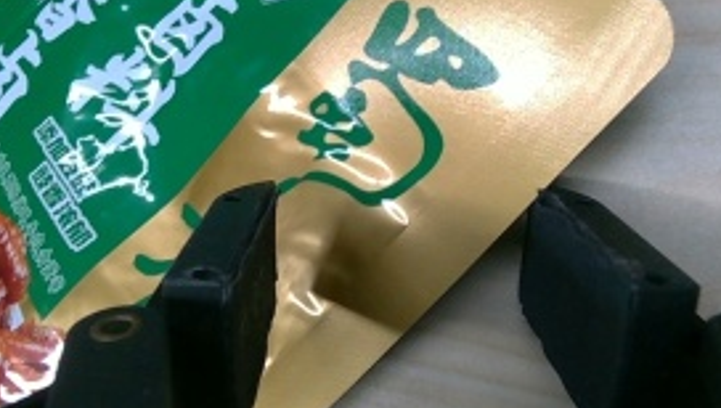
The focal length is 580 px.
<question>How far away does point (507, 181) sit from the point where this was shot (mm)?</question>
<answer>108 mm</answer>
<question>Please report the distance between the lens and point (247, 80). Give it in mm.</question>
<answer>130 mm</answer>
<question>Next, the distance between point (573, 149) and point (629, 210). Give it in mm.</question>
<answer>15 mm</answer>
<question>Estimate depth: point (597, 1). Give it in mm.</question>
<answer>107 mm</answer>
